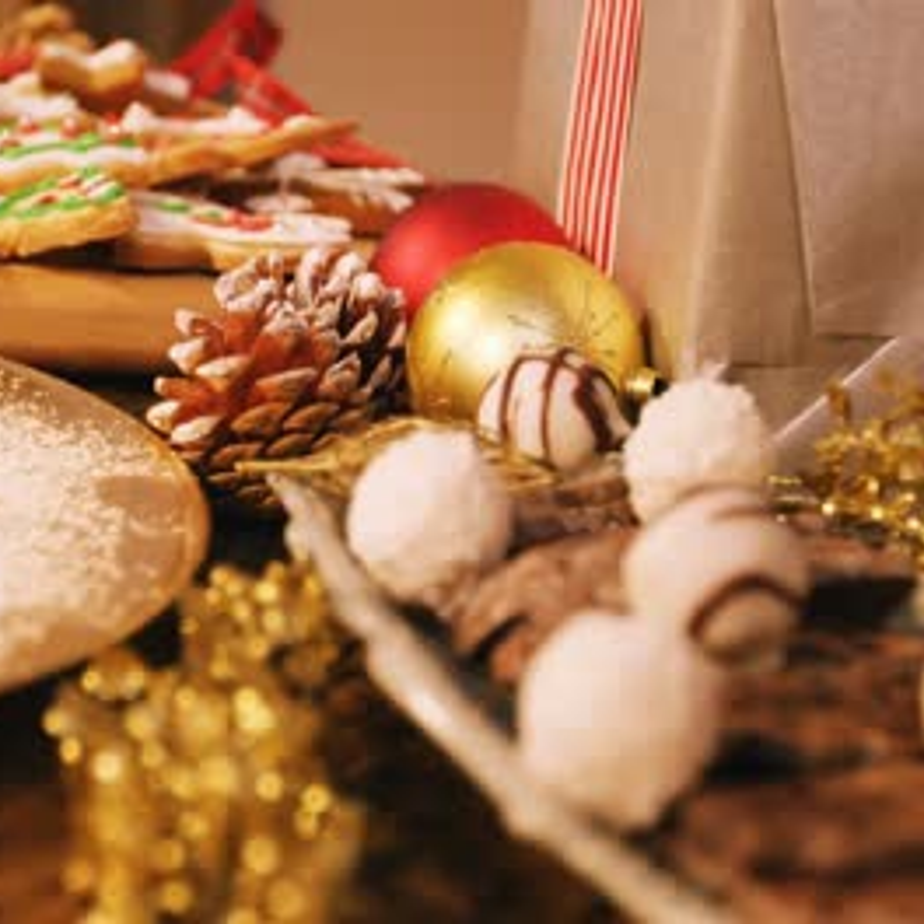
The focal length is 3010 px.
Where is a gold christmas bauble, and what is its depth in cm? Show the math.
Position in the image: (516, 323)
Edges: (407, 351), (624, 295)
Span in the image = √((624 - 407)² + (351 - 295)²) = 224 px
Physical span ≈ 5.5 cm
Depth = focal length · physical span / span in the image = 3010 · 5.5 / 224 = 73.9 cm
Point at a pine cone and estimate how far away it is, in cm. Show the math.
Position in the image: (281, 365)
Edges: (176, 449), (386, 285)
Span in the image = √((386 - 176)² + (449 - 285)²) = 266 px
Physical span ≈ 6.4 cm
Depth = focal length · physical span / span in the image = 3010 · 6.4 / 266 = 72.4 cm
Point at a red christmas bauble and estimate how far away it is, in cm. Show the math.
Position in the image: (456, 236)
Edges: (372, 267), (537, 204)
Span in the image = √((537 - 372)² + (267 - 204)²) = 177 px
Physical span ≈ 4.8 cm
Depth = focal length · physical span / span in the image = 3010 · 4.8 / 177 = 81.6 cm
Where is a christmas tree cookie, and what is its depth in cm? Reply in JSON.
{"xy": [40, 159], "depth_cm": 90.7}
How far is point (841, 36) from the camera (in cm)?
68.8
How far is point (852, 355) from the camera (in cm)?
71.4
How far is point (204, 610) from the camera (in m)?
0.602
